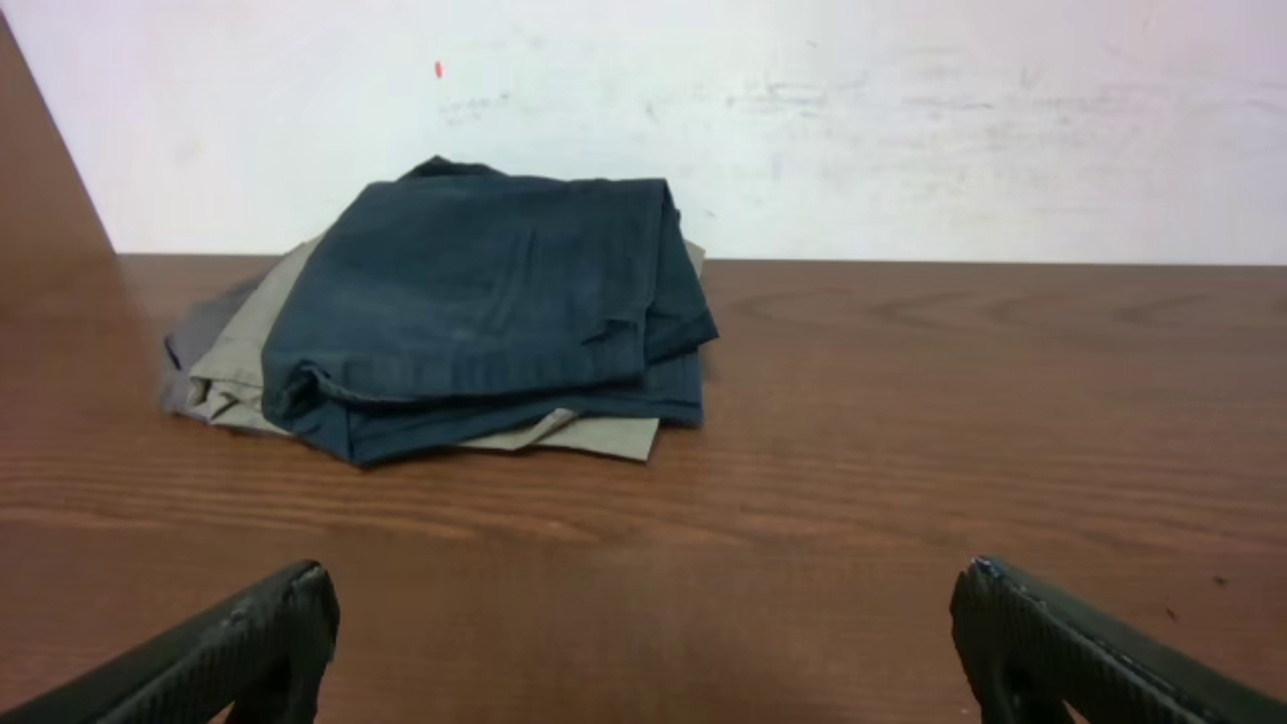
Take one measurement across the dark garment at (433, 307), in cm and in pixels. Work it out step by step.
True span: about 25.2 cm
Opposite edges: (274, 327), (695, 275)
Span in pixels = sqrt((695 - 274)^2 + (327 - 275)^2) = 424 px
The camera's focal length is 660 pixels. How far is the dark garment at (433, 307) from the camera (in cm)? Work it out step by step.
Distance from the camera = focal length * true span / span in pixels = 660 * 25.2 / 424 = 39.2 cm
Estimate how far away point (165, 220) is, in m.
0.616
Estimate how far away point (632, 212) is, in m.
0.475
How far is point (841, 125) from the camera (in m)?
0.545
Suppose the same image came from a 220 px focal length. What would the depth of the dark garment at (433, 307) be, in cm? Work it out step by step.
Distance from the camera = focal length * true span / span in pixels = 220 * 25.2 / 424 = 13.1 cm
